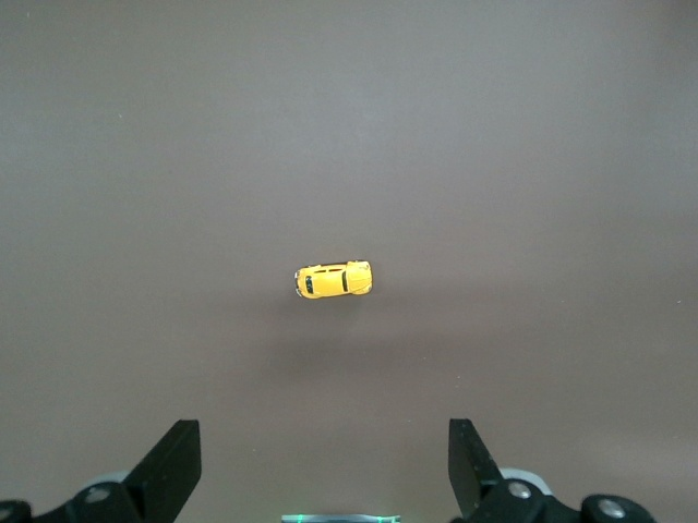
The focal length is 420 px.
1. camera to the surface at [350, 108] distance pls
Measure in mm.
580 millimetres.
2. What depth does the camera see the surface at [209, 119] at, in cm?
58.4 centimetres.
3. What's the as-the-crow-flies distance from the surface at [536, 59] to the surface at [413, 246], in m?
0.301 metres.
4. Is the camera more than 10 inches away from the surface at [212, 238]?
Yes.
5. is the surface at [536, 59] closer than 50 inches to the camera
Yes.
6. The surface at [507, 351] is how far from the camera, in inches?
25.1 inches.
